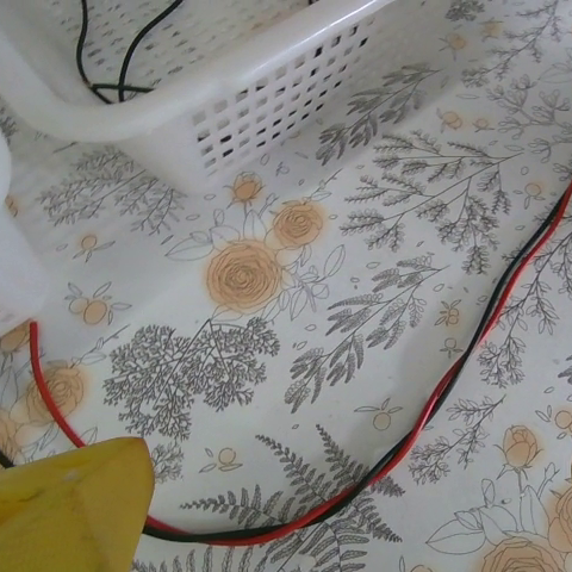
Question: 5 cm forward along the gripper axis — would that still leave it short of the white basket at (249, 68)? Yes or no?
Answer: Yes

Question: In camera terms, does the TCP go up or down to point at the white basket at (249, 68)?
Answer: Up

Question: Relative to the gripper, how far over to the left or right is the white basket at (249, 68)? Round it.
Answer: 4 cm left

